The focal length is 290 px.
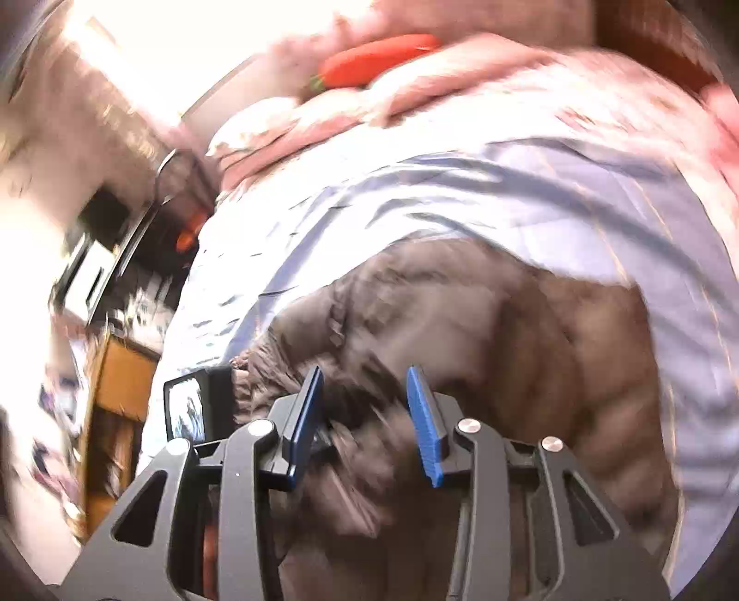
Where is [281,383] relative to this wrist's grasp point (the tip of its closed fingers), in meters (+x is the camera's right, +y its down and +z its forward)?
(-0.079, 0.038, 0.116)

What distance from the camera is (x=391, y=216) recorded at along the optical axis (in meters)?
0.485

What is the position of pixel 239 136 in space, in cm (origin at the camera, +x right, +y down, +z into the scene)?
(-49.3, -64.1, 88.7)

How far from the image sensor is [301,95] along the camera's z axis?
3.371 ft

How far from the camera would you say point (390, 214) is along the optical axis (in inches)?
19.23

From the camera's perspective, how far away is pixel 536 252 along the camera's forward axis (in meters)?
0.318

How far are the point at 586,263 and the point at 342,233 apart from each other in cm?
41.0

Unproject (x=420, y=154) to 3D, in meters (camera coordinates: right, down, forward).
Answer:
(0.117, -0.314, 0.542)

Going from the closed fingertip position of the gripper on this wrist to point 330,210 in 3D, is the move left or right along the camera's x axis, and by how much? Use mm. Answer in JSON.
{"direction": "left", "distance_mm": 76}

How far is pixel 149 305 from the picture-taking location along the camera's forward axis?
131.4cm

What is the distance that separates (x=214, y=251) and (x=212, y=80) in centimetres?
98.1

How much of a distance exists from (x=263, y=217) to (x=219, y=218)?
36.0 cm

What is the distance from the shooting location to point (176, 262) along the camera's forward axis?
1.612 m

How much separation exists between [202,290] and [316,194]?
41.8 cm

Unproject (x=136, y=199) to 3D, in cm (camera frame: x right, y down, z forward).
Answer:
(-151.4, -67.3, 132.8)

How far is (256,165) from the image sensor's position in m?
0.969

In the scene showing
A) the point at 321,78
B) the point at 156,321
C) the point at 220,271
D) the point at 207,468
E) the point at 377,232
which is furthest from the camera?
the point at 156,321

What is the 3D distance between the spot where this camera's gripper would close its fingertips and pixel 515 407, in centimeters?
11.3

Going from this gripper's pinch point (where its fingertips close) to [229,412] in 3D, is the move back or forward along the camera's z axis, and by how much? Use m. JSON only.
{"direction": "forward", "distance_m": 0.069}

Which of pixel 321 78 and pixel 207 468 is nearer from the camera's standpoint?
pixel 207 468

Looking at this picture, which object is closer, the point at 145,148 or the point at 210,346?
the point at 210,346

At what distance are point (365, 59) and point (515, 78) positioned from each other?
58.0 centimetres

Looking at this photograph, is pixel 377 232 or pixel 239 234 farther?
pixel 239 234

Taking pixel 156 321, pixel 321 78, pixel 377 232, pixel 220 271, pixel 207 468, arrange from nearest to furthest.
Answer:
pixel 207 468, pixel 377 232, pixel 220 271, pixel 321 78, pixel 156 321

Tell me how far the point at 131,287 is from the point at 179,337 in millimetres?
1126

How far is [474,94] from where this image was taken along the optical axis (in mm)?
616

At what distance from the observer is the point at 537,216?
13.55 inches
